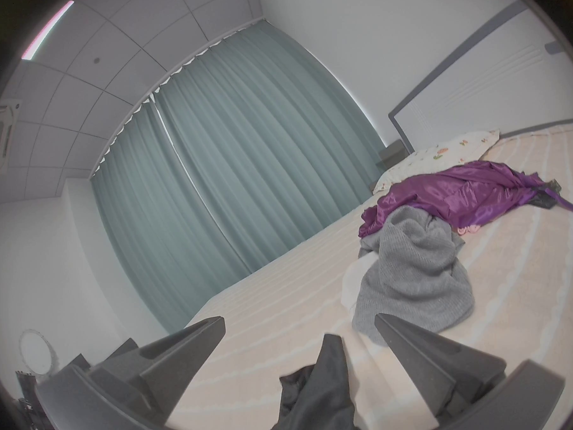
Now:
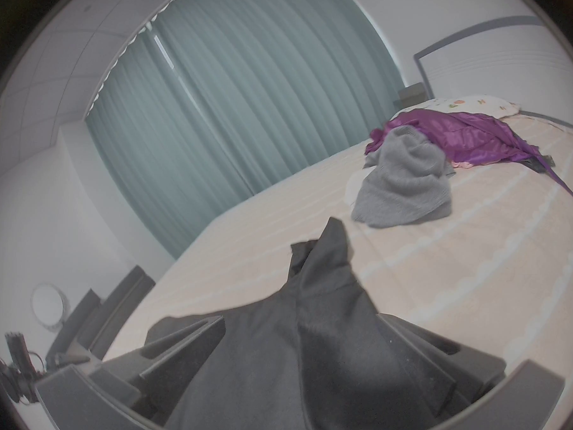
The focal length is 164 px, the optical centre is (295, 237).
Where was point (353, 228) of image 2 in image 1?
[355, 346]
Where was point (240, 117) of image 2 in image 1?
[234, 195]
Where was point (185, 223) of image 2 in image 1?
[181, 298]
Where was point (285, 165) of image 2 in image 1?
[280, 239]
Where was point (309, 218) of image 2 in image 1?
[304, 321]
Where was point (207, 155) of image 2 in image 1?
[203, 232]
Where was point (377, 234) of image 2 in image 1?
[385, 354]
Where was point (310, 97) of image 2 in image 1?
[298, 171]
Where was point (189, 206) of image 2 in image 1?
[185, 281]
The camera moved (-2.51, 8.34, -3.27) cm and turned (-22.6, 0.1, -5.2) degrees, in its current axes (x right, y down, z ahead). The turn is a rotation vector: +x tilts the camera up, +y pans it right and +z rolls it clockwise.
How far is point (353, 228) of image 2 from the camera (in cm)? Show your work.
In image 1: (355, 346)
Lens distortion: too large to triangulate
Depth by eye: about 27.3 cm
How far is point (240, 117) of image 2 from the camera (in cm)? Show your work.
In image 1: (234, 195)
Lens distortion: too large to triangulate
Depth by eye: about 115.7 cm
